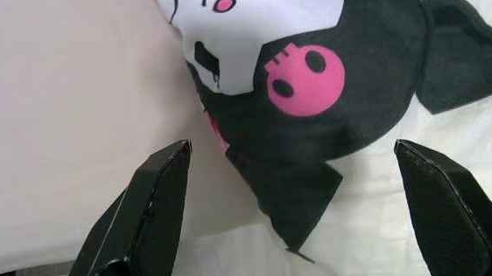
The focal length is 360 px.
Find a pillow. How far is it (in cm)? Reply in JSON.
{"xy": [320, 58], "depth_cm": 15.6}
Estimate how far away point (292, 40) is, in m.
0.157
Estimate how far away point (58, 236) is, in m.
0.225
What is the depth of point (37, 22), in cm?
22.5
